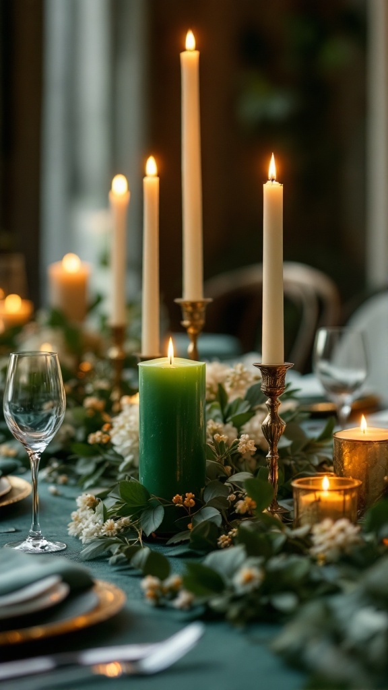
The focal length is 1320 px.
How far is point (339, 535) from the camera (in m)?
1.217
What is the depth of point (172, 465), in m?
1.419
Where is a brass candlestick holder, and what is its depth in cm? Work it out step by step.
Pixel: (274, 422)
Opposite edges: (273, 365), (274, 514)
Apparent size = √((274 - 273)² + (514 - 365)²) = 149 px
Actual size ≈ 15.8 cm
Distance from the camera = focal length · actual size / apparent size = 1320 · 15.8 / 149 = 140.0 cm
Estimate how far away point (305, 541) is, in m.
1.275
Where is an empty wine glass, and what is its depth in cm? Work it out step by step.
Pixel: (340, 366)
Opposite edges: (337, 327), (343, 426)
Apparent size = √((343 - 337)² + (426 - 327)²) = 99 px
Actual size ≈ 14.0 cm
Distance from the camera = focal length · actual size / apparent size = 1320 · 14.0 / 99 = 186.7 cm
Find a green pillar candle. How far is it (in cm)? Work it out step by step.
Pixel: (172, 426)
Opposite edges: (170, 358), (176, 518)
Apparent size = √((176 - 170)² + (518 - 358)²) = 160 px
Actual size ≈ 17.3 cm
Distance from the camera = focal length · actual size / apparent size = 1320 · 17.3 / 160 = 142.7 cm
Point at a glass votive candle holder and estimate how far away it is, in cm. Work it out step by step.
Pixel: (325, 498)
Opposite edges: (294, 502), (358, 494)
Apparent size = √((358 - 294)² + (502 - 494)²) = 64 px
Actual size ≈ 6.2 cm
Distance from the camera = focal length · actual size / apparent size = 1320 · 6.2 / 64 = 127.9 cm
